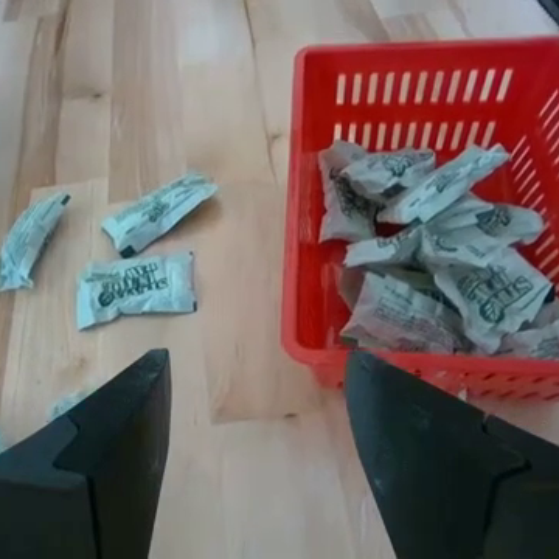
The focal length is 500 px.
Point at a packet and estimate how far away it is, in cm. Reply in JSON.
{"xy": [145, 219], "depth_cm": 24.1}
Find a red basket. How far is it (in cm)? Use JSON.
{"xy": [443, 95], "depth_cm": 22.5}
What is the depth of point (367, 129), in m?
0.244
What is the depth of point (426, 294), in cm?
19.2
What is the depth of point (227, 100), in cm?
29.8
